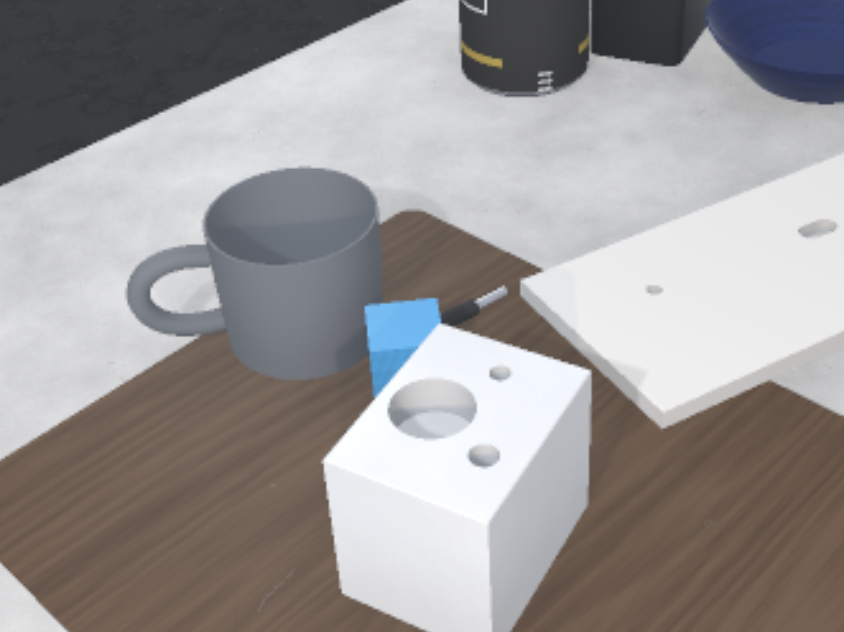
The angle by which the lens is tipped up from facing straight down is 51°.
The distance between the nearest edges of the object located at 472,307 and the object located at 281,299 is 0.02 m.
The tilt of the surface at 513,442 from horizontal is 1°.
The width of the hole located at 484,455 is 0.01 m.
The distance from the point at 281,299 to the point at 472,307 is 0.09 m.
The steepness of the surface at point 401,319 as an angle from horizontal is 0°.
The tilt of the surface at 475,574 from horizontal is 90°.
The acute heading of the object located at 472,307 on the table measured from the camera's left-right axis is 37°.
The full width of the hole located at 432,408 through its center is 0.03 m.
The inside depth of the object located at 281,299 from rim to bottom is 0.06 m.
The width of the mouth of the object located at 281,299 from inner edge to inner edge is 0.07 m.
